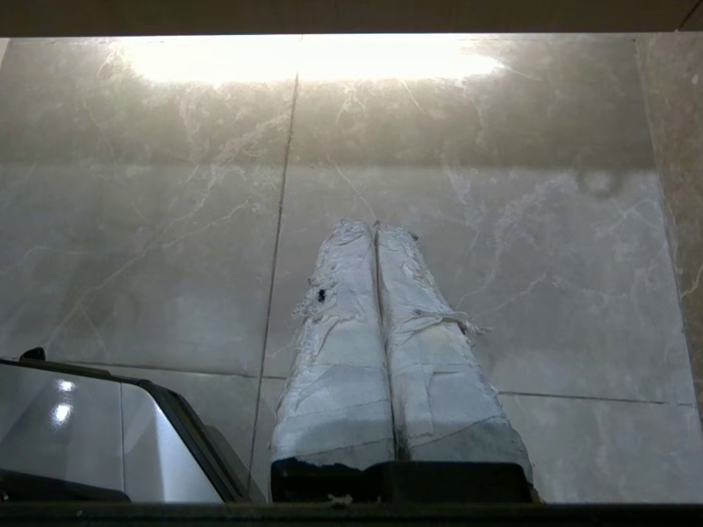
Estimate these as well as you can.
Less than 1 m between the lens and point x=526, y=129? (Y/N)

Y.

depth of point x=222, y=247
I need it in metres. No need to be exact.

0.69 m.

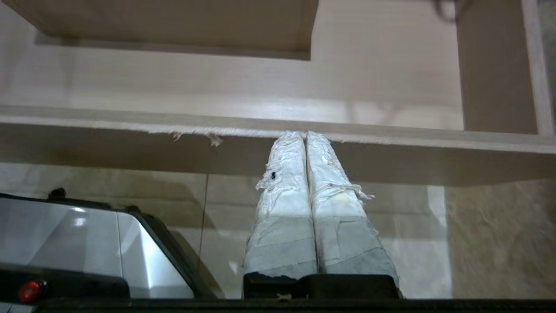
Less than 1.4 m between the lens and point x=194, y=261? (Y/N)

Y.

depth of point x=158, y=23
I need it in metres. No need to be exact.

0.39 m.

